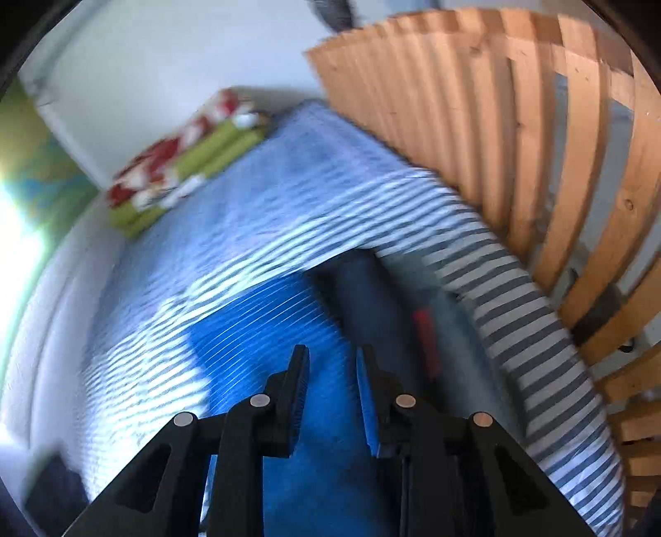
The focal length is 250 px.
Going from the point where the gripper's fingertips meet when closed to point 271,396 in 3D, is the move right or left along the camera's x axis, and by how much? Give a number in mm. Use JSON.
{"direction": "left", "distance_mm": 22}

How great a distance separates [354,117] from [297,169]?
288 mm

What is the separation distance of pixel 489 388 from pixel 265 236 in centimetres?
42.6

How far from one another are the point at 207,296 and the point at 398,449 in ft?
1.43

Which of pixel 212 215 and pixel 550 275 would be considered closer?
pixel 550 275

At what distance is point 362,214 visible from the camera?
380mm

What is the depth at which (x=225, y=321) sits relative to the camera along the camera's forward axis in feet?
0.60

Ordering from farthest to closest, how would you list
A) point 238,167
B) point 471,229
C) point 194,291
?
point 238,167 → point 194,291 → point 471,229

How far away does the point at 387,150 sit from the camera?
47.9cm

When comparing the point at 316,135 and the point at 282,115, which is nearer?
the point at 316,135

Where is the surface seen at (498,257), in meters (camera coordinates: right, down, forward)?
(0.193, -0.034, 0.248)

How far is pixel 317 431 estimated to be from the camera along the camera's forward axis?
0.12 meters

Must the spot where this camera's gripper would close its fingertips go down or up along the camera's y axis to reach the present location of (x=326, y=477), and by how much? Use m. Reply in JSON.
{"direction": "down", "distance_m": 0.065}

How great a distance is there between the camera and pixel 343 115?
0.74m

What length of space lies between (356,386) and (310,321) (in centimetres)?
5.0

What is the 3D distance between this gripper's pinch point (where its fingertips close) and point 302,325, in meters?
0.04

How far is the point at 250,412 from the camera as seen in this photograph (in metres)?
0.07

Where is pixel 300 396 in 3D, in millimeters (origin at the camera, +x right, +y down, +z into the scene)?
(-11, 41, 88)

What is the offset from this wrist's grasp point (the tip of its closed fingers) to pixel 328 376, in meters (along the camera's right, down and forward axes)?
(-0.003, 0.015, 0.012)

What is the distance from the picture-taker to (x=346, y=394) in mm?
132

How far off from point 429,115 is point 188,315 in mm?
530

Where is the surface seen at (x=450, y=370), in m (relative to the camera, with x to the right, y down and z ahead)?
(0.079, 0.056, 0.150)

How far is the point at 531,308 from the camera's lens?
20.3 centimetres

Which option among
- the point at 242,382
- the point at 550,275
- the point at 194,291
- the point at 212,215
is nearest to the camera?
the point at 242,382

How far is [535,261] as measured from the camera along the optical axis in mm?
235

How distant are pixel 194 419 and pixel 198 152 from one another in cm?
106.8

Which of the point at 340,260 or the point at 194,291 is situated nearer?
the point at 340,260
